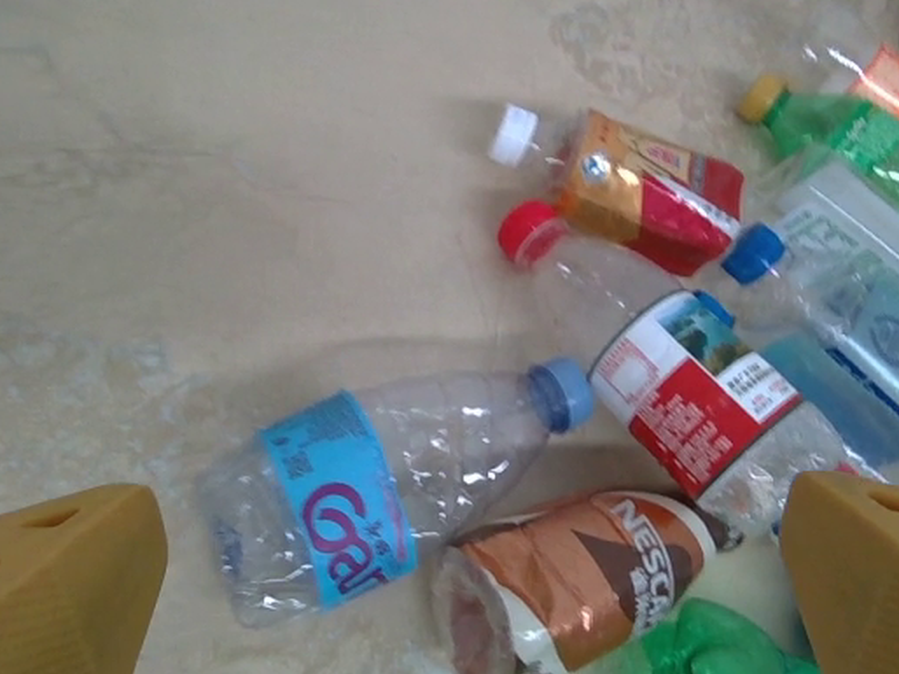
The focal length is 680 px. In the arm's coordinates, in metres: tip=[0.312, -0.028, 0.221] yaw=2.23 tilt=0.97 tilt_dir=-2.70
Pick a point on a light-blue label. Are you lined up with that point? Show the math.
Light-blue label: at (382, 498)
Going straight down, the gripper lands at: (321, 564)
Gap right in the picture ≈ 0.019 m
Gap up in the picture ≈ 0.022 m
Picture right, in the arm's axes = (cos(yaw), sin(yaw)) = (cos(2.23), sin(2.23)) = (-0.612, 0.790)
Picture up, in the arm's axes = (-sin(yaw), cos(yaw)) = (-0.790, -0.612)
Move = gap right × picture right + gap up × picture up = 0.019 × (-0.612, 0.790) + 0.022 × (-0.790, -0.612) = (-0.029, 0.002) m
New position = tip + move = (0.312, -0.028) + (-0.029, 0.002) = (0.283, -0.026) m
Distance to move = √((-0.029)² + 0.002²) = 0.029 m
Lined up (within 0.02 m)? 0.029 ≥ 0.02, so no
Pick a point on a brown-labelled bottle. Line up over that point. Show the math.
Brown-labelled bottle: at (581, 578)
Going straight down, the gripper lands at: (321, 564)
Gap right in the picture ≈ 0.090 m
Gap up in the picture ≈ -0.003 m
Picture right, in the arm's axes = (cos(yaw), sin(yaw)) = (cos(2.23), sin(2.23)) = (-0.612, 0.790)
Picture up, in the arm's axes = (-sin(yaw), cos(yaw)) = (-0.790, -0.612)
Move = gap right × picture right + gap up × picture up = 0.090 × (-0.612, 0.790) + (-0.003) × (-0.790, -0.612) = (-0.053, 0.073) m
New position = tip + move = (0.312, -0.028) + (-0.053, 0.073) = (0.259, 0.045) m
Distance to move = √((-0.053)² + 0.073²) = 0.090 m
Lined up before moving (within 0.02 m)? 0.090 ≥ 0.02, so no
